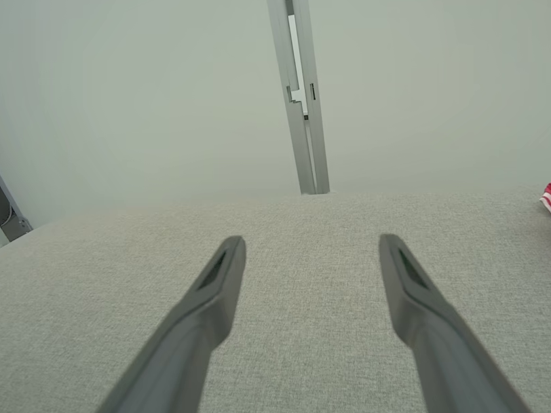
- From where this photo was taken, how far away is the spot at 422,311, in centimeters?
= 8
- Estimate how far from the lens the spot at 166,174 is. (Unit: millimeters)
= 964
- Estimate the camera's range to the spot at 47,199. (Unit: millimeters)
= 1139
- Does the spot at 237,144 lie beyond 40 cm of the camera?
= Yep
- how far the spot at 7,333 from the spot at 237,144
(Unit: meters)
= 0.61
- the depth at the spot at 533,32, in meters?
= 0.59
